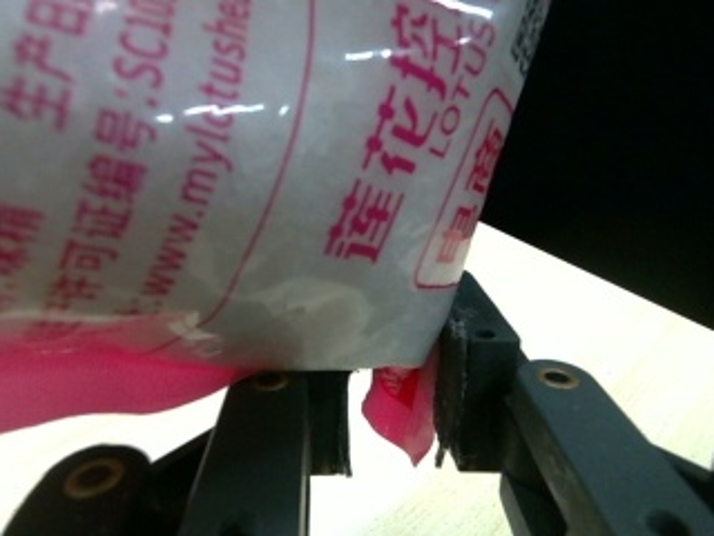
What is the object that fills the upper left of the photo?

A printed plastic package

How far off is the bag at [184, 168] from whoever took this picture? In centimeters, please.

Close to 4.8 cm.

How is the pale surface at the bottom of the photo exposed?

It is very bright and appears overexposed in places.

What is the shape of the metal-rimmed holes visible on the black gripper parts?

Round

